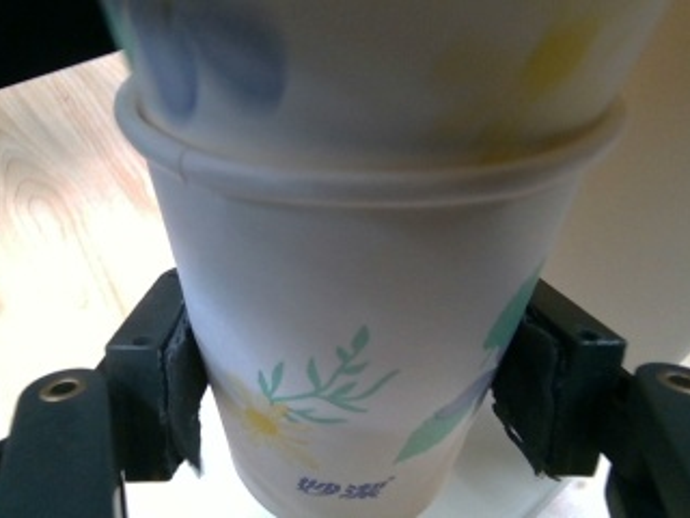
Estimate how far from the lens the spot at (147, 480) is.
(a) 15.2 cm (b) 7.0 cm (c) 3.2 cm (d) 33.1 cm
(b)
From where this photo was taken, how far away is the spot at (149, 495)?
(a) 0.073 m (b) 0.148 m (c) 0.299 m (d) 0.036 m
(b)
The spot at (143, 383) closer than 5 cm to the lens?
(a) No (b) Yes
(a)
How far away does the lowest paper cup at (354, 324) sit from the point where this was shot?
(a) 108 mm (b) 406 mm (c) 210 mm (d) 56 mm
(d)
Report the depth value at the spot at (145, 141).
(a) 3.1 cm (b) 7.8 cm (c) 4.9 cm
(c)
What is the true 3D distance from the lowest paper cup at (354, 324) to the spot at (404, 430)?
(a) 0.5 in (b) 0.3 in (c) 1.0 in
(c)
